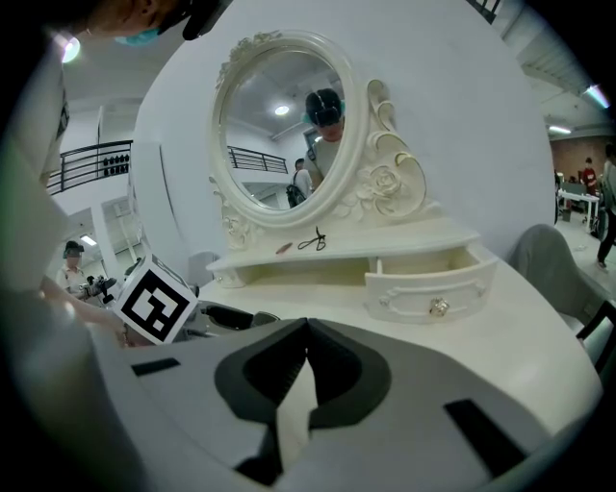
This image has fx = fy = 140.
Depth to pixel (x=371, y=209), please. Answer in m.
0.305 meters
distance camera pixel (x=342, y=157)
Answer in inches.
10.9 inches
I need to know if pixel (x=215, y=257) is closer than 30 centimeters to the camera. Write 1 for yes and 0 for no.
0
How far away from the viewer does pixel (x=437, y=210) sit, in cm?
24.4 centimeters
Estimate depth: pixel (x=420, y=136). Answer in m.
0.231 meters
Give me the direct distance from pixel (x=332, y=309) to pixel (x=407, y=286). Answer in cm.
13.6 centimeters
